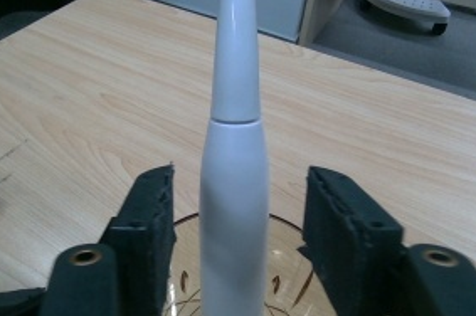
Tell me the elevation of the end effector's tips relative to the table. 13.0 centimetres.
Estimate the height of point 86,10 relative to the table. 0.0 centimetres.
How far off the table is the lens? 22.0 centimetres.
